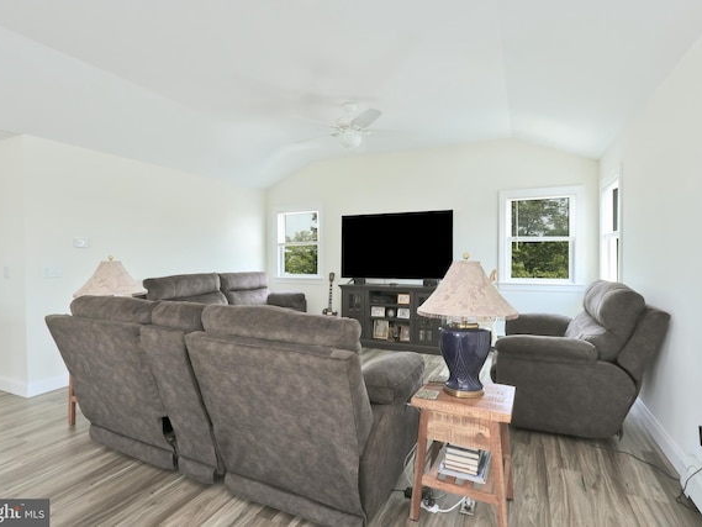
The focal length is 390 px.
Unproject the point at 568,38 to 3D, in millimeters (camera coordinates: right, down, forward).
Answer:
(1354, -1399, 2403)

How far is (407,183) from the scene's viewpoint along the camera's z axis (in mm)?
5659

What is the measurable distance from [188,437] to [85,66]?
303cm

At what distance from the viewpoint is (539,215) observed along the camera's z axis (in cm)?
496

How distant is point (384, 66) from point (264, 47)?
946 mm

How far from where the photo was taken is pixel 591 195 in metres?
4.62

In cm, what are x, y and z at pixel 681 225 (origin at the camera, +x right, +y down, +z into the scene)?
(193, -22, 223)

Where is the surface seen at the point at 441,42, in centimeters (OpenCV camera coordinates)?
(65, -158, 278)

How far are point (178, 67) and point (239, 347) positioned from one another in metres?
2.67

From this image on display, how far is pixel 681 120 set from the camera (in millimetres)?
2256

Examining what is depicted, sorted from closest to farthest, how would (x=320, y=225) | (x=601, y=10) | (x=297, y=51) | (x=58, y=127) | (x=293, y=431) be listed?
(x=293, y=431)
(x=601, y=10)
(x=297, y=51)
(x=58, y=127)
(x=320, y=225)

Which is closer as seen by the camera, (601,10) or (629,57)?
(601,10)

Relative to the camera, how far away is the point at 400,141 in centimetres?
523

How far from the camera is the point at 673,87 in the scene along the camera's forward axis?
2386 mm

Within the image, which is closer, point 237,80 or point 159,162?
point 237,80

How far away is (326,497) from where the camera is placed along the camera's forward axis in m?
1.76

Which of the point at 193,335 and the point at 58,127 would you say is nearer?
the point at 193,335

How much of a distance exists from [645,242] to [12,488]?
4321 millimetres

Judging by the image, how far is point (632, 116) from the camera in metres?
3.15

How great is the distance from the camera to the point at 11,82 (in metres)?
3.08

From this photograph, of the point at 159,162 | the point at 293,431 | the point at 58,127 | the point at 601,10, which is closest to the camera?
the point at 293,431

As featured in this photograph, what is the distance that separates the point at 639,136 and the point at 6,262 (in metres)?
5.70

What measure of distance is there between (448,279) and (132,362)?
5.77 ft
